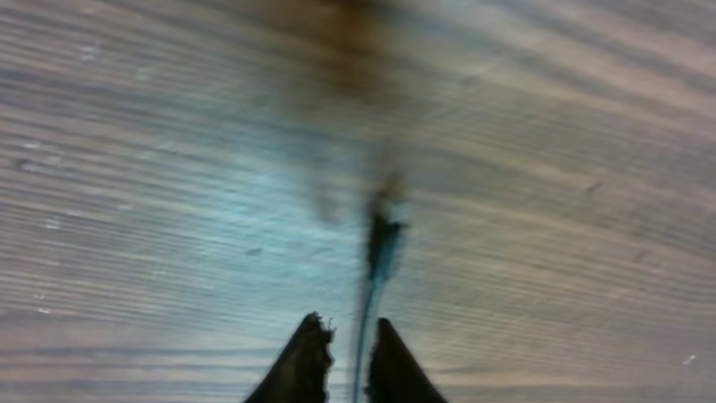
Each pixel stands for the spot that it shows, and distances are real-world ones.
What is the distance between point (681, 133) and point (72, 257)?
19.2 cm

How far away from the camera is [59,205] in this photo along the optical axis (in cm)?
11.0

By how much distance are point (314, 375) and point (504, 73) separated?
8.4 centimetres

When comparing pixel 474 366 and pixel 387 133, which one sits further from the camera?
pixel 474 366

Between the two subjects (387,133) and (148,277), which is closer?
(387,133)

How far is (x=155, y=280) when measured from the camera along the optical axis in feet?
0.416

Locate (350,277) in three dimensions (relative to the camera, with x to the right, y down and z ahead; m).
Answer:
(-0.003, 0.026, 0.129)

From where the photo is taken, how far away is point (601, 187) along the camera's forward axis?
0.114m

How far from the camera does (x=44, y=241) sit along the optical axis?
0.384ft

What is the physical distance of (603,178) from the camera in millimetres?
113

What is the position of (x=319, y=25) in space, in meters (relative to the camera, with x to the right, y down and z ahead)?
(-0.009, -0.042, 0.088)

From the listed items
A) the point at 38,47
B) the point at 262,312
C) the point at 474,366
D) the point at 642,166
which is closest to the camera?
the point at 38,47

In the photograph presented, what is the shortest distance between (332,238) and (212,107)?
53 mm

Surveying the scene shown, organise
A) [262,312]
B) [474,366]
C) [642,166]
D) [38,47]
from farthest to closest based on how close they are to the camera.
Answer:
[474,366], [262,312], [642,166], [38,47]

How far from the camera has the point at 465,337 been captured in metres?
0.147

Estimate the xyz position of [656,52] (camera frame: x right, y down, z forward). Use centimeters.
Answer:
(7.6, -3.8, 9.4)

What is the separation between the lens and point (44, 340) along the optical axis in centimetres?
14.0

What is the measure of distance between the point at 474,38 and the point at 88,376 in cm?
19.1

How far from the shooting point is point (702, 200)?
118 mm

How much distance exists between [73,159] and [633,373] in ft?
0.757

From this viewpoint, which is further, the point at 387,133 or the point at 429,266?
the point at 429,266

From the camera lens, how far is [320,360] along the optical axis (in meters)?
0.070

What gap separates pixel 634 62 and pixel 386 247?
8.5 cm
